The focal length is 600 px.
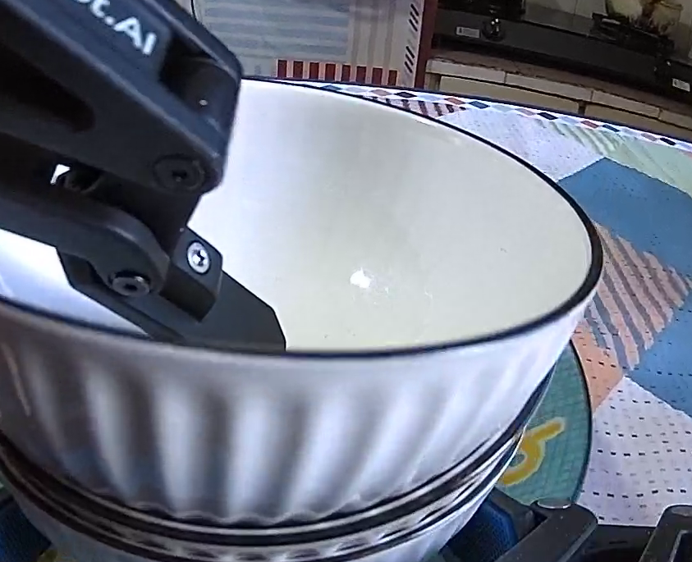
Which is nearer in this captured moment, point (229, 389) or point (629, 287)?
point (229, 389)

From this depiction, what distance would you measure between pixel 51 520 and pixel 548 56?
1373 millimetres

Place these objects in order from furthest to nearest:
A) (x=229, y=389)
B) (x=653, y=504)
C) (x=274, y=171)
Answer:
1. (x=653, y=504)
2. (x=274, y=171)
3. (x=229, y=389)

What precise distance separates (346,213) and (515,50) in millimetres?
1243

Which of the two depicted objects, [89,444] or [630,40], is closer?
[89,444]

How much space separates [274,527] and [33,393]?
3.6cm

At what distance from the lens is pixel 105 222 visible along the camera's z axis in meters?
0.082

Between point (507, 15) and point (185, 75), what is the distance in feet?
4.525

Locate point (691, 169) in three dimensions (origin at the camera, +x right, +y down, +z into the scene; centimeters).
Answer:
(32.9, -10.9, 51.0)

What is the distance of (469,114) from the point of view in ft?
1.737

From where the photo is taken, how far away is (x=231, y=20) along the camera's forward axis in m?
1.162

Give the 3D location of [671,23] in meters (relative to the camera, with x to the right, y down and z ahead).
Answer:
(0.828, -0.642, 1.279)

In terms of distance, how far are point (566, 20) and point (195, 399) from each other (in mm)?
1570

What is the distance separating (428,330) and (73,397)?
10.2 cm

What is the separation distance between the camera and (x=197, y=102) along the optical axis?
0.246 ft

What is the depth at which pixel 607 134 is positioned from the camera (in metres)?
0.546

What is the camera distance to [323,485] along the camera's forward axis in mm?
72

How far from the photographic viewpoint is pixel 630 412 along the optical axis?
0.815 feet

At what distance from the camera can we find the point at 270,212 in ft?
0.534

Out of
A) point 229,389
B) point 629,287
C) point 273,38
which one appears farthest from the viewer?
point 273,38

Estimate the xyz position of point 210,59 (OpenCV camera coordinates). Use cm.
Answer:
(-1.7, -3.0, 7.7)

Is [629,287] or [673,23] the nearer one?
[629,287]

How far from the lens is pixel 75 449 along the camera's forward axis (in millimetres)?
67
